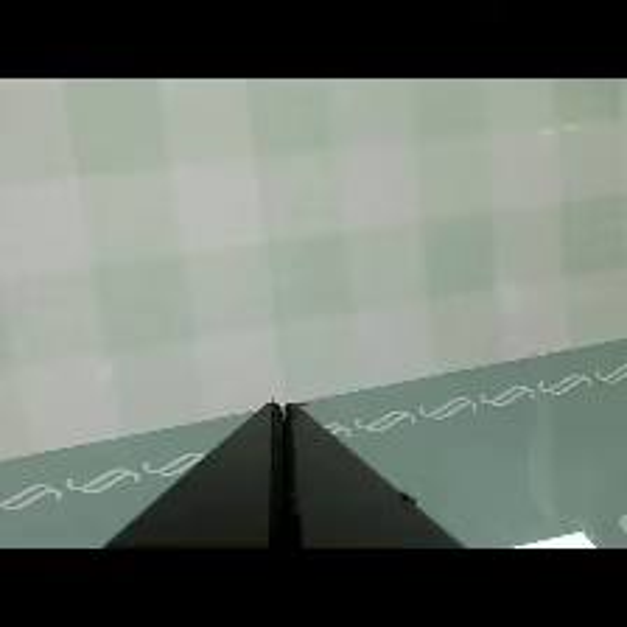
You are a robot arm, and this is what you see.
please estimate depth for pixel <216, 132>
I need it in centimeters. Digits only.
29.7
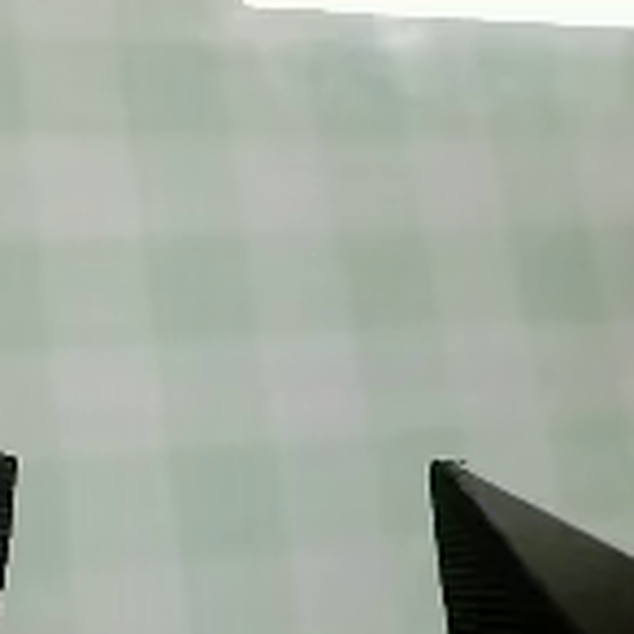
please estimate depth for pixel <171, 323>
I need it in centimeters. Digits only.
37.2
